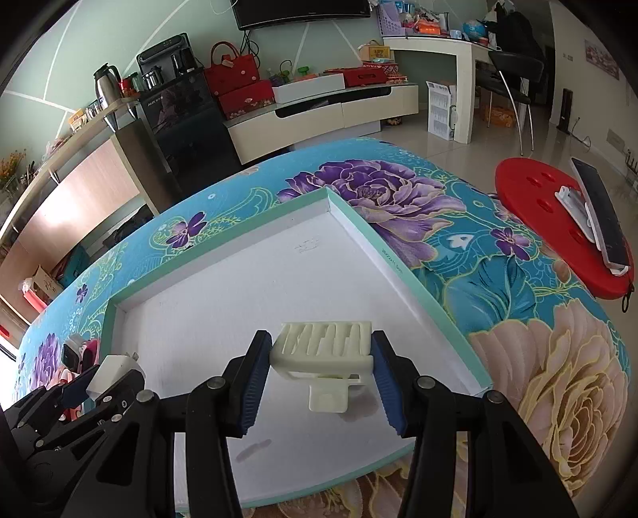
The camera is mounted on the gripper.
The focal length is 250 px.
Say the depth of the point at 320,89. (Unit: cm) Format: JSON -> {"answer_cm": 107.5}
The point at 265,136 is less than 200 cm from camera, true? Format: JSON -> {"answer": true}
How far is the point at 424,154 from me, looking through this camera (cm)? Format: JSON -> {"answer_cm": 118.2}
